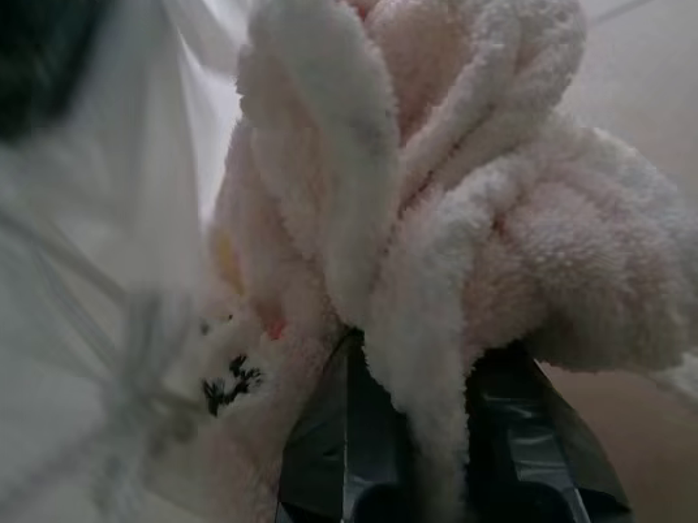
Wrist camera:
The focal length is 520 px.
Depth of the surface at (447, 30) from the viewer, in mm? Leave out the unit.
Answer: 73
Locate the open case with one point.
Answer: No open case in view.
